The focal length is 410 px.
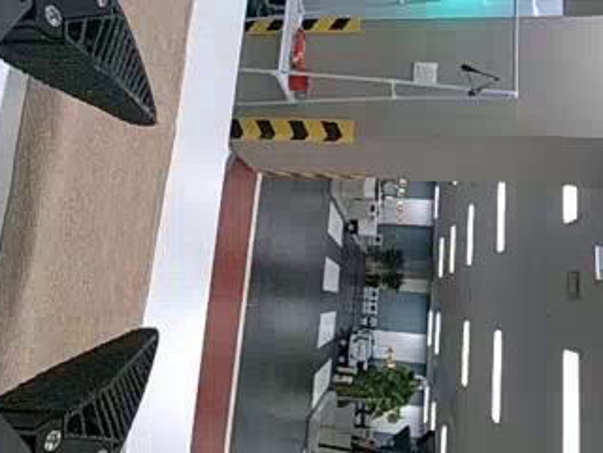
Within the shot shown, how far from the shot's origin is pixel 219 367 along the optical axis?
287.0 centimetres

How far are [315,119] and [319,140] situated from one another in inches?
4.44

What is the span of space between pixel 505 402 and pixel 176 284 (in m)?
5.95

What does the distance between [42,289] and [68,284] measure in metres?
0.02

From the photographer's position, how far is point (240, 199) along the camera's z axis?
2964 millimetres

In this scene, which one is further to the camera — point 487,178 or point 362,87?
point 487,178

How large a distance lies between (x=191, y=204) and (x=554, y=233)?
443.8cm

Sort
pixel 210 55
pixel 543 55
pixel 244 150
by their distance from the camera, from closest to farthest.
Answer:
pixel 210 55
pixel 543 55
pixel 244 150

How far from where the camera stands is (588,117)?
1.91 meters

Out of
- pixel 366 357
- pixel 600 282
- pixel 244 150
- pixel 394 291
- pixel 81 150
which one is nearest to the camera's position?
pixel 81 150

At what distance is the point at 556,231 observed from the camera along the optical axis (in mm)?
3986

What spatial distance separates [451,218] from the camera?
10451 millimetres

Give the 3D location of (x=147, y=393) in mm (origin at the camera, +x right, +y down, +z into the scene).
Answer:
(-160, 174, 432)

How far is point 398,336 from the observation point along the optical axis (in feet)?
39.26

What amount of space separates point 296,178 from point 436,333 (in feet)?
27.61

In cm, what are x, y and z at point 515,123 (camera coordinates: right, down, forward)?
(106.6, -51.2, 198.3)

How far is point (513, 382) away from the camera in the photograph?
196.69 inches

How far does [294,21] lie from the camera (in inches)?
82.38

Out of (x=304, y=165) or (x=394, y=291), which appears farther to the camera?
(x=394, y=291)

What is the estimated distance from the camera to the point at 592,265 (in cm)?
322.0

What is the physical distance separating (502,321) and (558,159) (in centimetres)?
416.4

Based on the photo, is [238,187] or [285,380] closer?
[238,187]

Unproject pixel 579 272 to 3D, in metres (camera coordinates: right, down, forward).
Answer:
(2.419, 0.403, 3.435)
